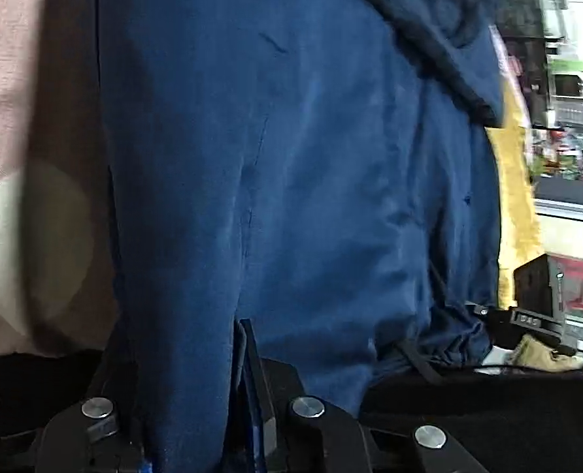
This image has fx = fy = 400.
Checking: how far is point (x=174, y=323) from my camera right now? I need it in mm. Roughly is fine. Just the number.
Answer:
84
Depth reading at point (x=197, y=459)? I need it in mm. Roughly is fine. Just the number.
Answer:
81
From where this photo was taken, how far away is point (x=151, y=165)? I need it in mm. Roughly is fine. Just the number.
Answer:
85
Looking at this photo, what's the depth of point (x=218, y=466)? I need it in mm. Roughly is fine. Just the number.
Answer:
84
